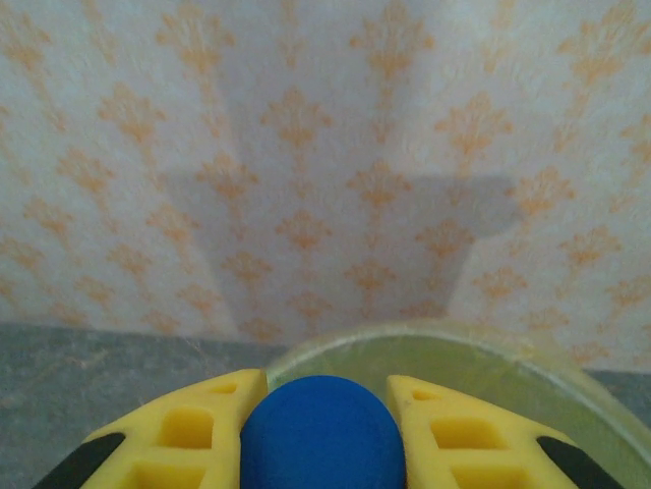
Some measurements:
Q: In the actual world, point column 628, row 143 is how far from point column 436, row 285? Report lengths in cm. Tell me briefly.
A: ~22.1 cm
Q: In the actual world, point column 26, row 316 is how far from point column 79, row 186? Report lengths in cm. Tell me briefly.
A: ~31.5 cm
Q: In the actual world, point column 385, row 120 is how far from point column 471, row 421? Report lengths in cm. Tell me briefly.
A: ~28.1 cm
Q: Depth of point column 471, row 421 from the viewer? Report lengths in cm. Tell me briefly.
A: Maybe 7.0 cm.
